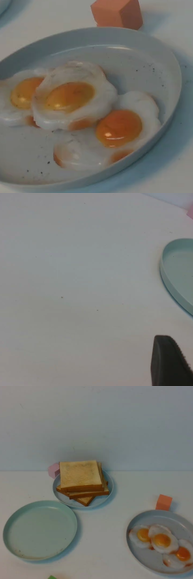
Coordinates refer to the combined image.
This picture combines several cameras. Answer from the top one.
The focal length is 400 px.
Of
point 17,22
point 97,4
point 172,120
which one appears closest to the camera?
point 172,120

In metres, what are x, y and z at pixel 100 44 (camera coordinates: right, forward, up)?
(0.004, 0.411, 0.051)

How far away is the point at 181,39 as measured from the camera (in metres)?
0.396

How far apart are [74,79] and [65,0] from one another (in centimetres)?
18.1

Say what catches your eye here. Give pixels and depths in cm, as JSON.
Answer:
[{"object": "eggs", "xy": [68, 98], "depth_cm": 34.5}]

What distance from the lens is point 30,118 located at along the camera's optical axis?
356 millimetres

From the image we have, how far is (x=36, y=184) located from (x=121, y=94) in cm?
10.0

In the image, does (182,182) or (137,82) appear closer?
(182,182)

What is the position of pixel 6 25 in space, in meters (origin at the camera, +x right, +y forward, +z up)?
(-0.102, 0.502, 0.081)

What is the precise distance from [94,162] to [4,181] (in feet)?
0.219

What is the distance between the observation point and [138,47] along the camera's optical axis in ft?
1.278

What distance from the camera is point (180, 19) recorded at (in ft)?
1.389

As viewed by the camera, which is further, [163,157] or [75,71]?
[75,71]

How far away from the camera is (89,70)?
37.4 cm

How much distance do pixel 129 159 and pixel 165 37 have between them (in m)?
0.172

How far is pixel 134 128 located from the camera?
1.009ft

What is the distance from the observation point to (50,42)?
0.417 metres

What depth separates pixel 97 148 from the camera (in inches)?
12.08
